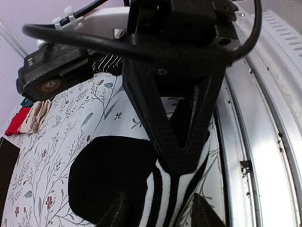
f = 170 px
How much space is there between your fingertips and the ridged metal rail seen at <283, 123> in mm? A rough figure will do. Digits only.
101
